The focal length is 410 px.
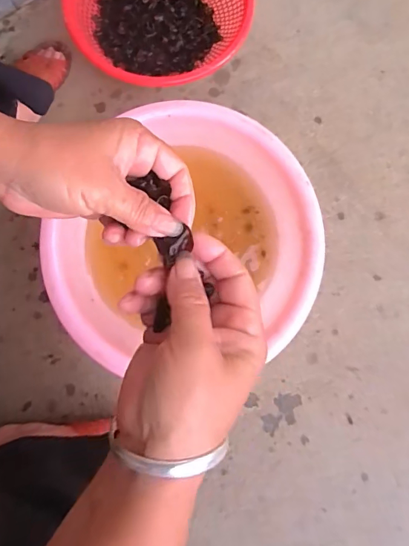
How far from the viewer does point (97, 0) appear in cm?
59.5

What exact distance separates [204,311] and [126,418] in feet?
0.226

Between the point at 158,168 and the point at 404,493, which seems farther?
the point at 404,493

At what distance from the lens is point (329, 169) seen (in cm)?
68.4

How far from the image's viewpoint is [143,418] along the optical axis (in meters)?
0.232

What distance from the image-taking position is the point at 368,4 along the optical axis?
0.669m

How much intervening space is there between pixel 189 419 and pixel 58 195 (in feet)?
0.418

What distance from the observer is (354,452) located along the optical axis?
71.4cm

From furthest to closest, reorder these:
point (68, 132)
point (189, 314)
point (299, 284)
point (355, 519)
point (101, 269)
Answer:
point (355, 519) > point (101, 269) > point (299, 284) > point (189, 314) > point (68, 132)

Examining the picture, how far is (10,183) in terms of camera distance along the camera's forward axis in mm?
211

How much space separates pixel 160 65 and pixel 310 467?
2.136 feet

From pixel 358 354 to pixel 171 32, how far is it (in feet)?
1.942

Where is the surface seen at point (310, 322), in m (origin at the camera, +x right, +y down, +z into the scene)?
(0.162, 0.061, 0.699)

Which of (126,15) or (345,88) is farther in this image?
(345,88)

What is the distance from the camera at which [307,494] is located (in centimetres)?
71.0

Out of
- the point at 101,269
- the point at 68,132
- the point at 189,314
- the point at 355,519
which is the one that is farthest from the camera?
the point at 355,519

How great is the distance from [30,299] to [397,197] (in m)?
0.619

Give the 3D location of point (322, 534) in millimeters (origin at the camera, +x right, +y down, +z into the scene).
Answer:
(160, 337, 712)

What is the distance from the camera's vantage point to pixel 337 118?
67.7 centimetres

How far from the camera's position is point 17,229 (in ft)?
2.147

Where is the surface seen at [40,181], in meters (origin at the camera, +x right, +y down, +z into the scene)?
(-0.087, -0.049, 0.206)

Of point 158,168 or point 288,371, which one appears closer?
point 158,168

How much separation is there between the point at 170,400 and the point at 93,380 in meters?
0.478
